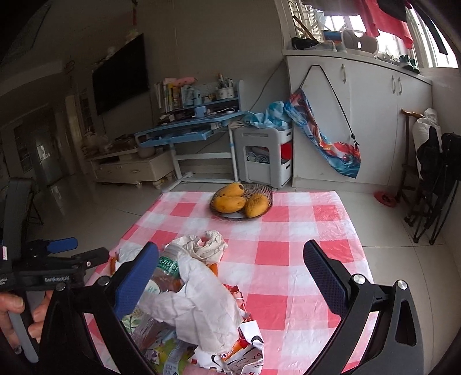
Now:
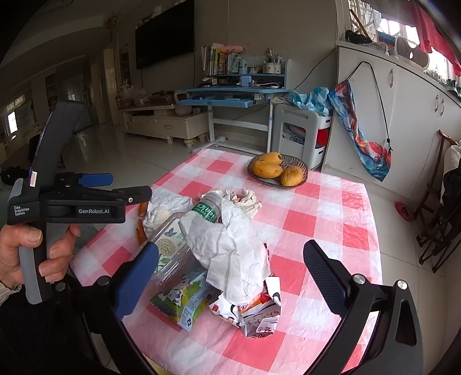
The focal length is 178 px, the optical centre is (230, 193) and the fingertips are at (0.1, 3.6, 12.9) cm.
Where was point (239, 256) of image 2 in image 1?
[203, 311]
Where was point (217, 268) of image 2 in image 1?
[184, 325]
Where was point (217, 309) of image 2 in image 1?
[196, 363]
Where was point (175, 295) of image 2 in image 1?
[151, 354]
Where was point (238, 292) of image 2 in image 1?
[213, 343]
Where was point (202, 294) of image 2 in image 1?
[182, 348]
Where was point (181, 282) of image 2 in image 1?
[154, 342]
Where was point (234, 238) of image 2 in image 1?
[196, 293]
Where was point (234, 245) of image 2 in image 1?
[192, 305]
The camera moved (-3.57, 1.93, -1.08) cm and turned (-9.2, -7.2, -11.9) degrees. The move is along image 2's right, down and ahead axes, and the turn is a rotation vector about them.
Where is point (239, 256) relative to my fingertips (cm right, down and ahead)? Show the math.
In image 1: (203, 311)
Lens distortion: too large to triangulate
Depth by eye ≈ 17.5 cm
Right of the camera ≈ 1.0 cm
Down from the camera ≈ 6.5 cm
From the fingertips = (right, down, depth) − fingertips = (1.0, 6.5, 17.5) − (0.1, 3.6, 12.9) = (0.9, 2.9, 4.6) cm
If I closed now, would that point be between the fingertips? no
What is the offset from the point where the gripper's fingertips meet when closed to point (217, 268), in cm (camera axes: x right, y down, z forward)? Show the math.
In image 1: (184, 325)
Lens distortion: too large to triangulate
Depth by eye ≈ 16.1 cm
Right of the camera ≈ -1.3 cm
Down from the camera ≈ 7.2 cm
From the fingertips = (right, down, depth) − fingertips = (-1.3, 7.2, 16.1) − (0.1, 3.6, 12.9) = (-1.4, 3.6, 3.2) cm
If I closed now, would that point be between the fingertips? no
